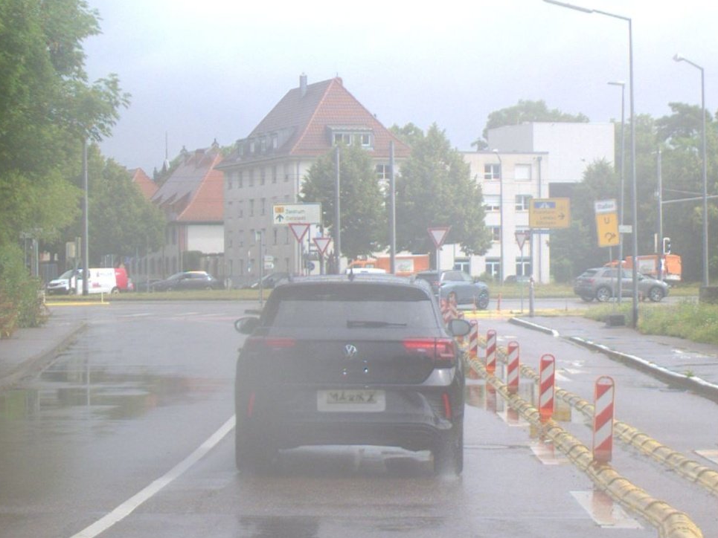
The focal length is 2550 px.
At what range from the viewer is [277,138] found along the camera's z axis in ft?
61.9

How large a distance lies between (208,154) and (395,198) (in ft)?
4.67

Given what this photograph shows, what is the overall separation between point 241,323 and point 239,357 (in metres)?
0.33

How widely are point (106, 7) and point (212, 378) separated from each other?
24.7 metres

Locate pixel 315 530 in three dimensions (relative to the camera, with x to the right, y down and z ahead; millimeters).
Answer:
(-315, 1905, 18620)

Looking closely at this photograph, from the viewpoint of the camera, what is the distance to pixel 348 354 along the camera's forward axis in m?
18.7

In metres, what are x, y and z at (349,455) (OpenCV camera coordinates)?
(-0.07, 1.37, 18.80)

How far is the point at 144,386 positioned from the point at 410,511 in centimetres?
213

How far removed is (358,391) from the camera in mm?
18579

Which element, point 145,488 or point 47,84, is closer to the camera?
point 145,488

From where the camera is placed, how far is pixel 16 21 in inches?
1094

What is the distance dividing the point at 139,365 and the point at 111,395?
0.35 meters

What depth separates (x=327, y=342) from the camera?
1871cm

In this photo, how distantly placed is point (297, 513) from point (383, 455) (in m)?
0.76

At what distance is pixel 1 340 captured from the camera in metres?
60.5

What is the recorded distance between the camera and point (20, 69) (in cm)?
3045

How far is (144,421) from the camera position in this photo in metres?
18.8

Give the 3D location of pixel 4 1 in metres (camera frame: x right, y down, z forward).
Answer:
(-3.89, -2.92, 27.89)

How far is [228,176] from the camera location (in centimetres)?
1880
